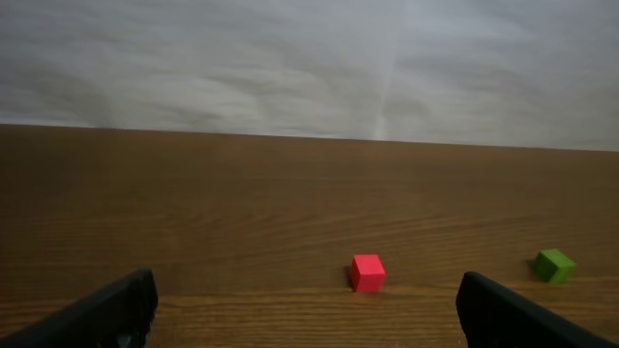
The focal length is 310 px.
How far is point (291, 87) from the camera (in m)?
0.606
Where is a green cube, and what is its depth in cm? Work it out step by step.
Pixel: (554, 265)
Opposite edges: (543, 281), (561, 253)
Apparent size = √((561 - 543)² + (281 - 253)²) = 33 px
Real size ≈ 3.8 cm
Depth = focal length · real size / apparent size = 310 · 3.8 / 33 = 35.7 cm
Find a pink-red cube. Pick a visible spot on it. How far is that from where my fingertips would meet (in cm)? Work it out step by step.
Where the fingertips would meet: pixel (303, 290), depth ≈ 9.6 cm
Pink-red cube: pixel (368, 273), depth ≈ 31.1 cm
Ahead = object depth - fingertip depth = 31.1 - 9.6 = 21.5 cm
Right of the fingertips ≈ 6.5 cm
Down from the fingertips ≈ 6.2 cm
Distance = √(ahead² + right² + down²) = √(21.5² + 6.5² + 6.2²) = 23.3 cm
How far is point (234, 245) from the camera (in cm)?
36.3
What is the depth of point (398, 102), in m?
0.648
